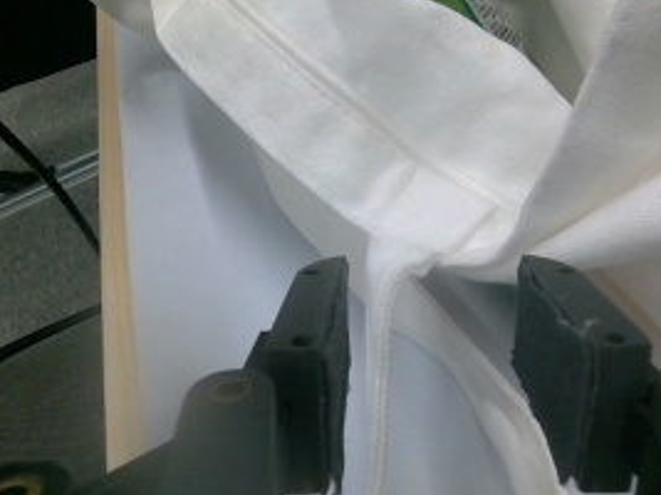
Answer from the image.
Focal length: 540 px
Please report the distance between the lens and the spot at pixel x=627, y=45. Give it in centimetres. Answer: 8.4 cm
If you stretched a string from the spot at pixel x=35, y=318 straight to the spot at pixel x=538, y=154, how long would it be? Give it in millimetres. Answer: 1179 mm
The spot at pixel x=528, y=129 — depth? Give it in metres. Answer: 0.147 m
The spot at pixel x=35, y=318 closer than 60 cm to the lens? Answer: No
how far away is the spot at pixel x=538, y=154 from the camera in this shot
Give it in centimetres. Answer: 14.5 cm
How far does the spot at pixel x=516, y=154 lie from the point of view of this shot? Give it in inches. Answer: 5.9 in
